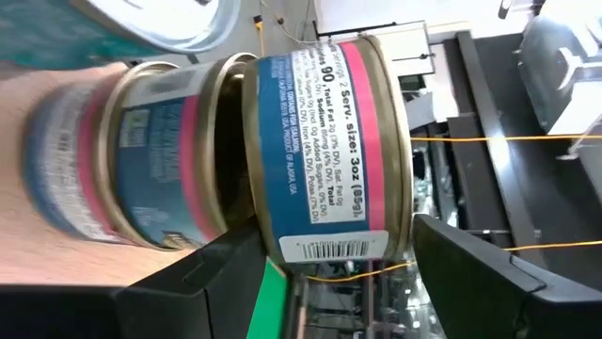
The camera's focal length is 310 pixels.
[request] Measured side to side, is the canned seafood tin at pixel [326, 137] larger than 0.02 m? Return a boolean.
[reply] true
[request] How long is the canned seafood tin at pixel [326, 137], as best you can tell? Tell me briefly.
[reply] Maybe 0.070 m.
